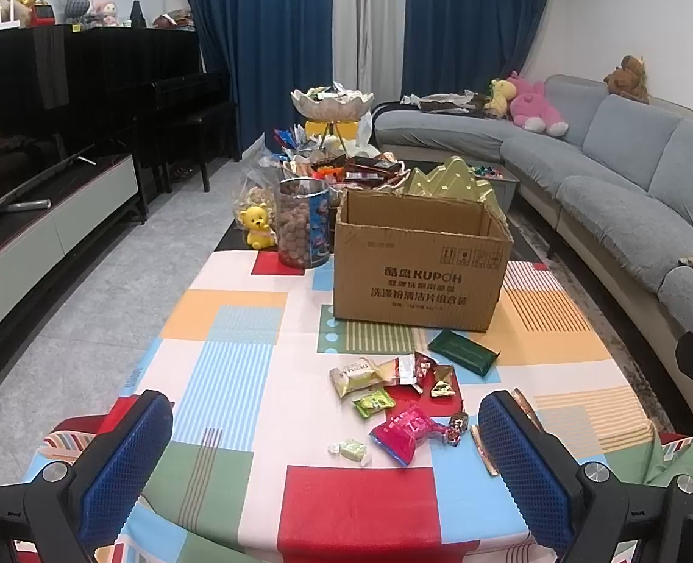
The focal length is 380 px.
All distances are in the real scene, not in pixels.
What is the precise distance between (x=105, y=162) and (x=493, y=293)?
70.01 inches

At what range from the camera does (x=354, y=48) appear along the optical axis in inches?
94.32

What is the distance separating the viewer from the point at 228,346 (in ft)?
1.625

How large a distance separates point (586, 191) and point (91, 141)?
91.25 inches

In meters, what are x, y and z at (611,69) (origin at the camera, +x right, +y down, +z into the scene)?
(1.827, -1.435, 1.765)

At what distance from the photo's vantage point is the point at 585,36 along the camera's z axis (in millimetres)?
1937

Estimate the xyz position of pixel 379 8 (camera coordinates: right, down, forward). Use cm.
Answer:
(27.6, -203.4, 225.5)

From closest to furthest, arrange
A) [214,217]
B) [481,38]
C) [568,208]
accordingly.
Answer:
1. [568,208]
2. [214,217]
3. [481,38]

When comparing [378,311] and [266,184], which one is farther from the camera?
[266,184]

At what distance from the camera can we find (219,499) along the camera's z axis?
30.8 cm

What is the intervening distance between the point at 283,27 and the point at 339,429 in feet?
9.230

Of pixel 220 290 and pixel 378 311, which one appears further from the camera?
pixel 220 290

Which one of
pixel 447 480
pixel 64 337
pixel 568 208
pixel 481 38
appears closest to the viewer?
pixel 447 480

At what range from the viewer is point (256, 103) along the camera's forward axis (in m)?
2.589

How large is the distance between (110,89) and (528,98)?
2.615 meters

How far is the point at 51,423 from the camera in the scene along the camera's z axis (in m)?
0.751

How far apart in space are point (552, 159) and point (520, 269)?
115.5 cm

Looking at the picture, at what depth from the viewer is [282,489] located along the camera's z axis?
1.068ft

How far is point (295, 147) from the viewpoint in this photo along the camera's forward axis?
112.7cm

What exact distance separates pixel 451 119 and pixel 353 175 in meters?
1.662

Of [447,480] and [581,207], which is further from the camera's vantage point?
[581,207]

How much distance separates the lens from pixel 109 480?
6.5 centimetres

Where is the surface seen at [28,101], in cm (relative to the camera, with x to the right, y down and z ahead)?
(-139.8, -82.0, 107.0)
